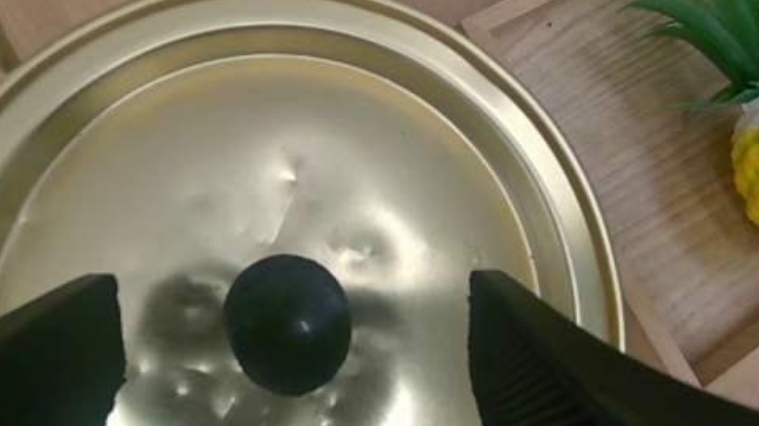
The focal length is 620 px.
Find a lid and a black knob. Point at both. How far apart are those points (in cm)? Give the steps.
Lid: at (317, 146), depth ~ 15.6 cm
Black knob: at (287, 320), depth ~ 11.8 cm
Difference across the image ~ 3.3 cm
Depth difference = 15.6 - 11.8 = 3.8 cm
Distance = sqrt(difference across the image**2 + depth difference**2) = sqrt(3.3**2 + 3.8**2) = 5.0 cm
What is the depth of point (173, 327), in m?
0.139
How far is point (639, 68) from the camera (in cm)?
25.0
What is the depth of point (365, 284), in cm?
14.8
